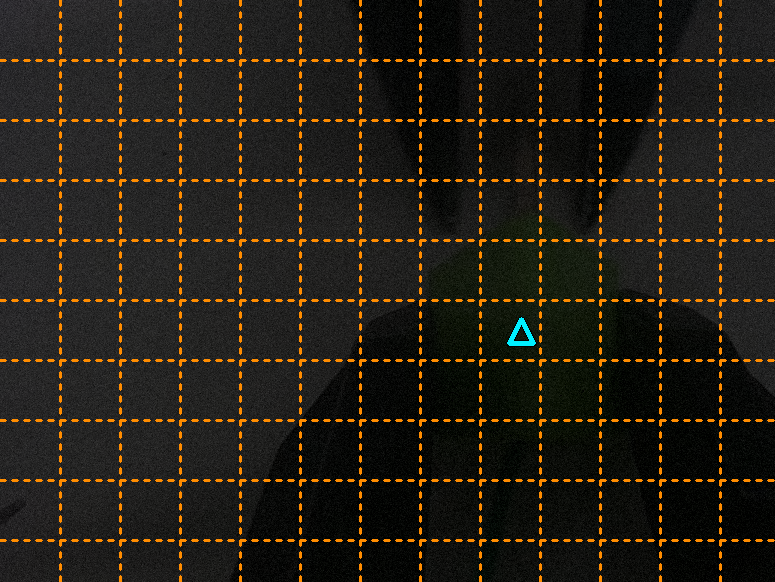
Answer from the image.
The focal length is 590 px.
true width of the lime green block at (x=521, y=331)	2.8 centimeters
